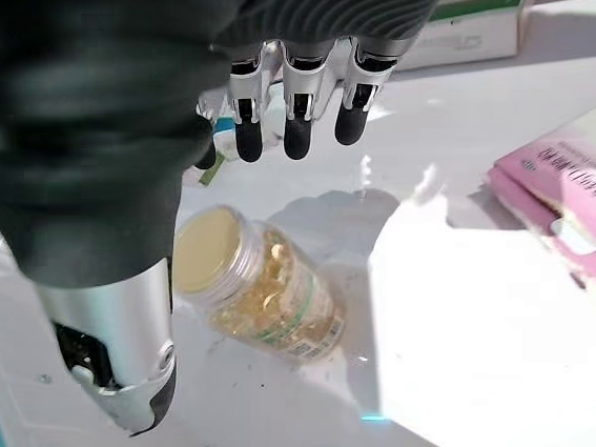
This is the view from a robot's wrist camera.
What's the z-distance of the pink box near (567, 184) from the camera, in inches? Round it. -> 6 inches
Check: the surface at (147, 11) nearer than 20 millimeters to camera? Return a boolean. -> false
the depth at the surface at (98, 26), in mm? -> 38 millimeters
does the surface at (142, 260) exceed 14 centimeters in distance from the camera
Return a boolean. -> false
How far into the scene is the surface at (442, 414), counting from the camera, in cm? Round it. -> 14 centimeters
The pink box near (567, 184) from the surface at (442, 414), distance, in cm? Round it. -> 11 centimeters
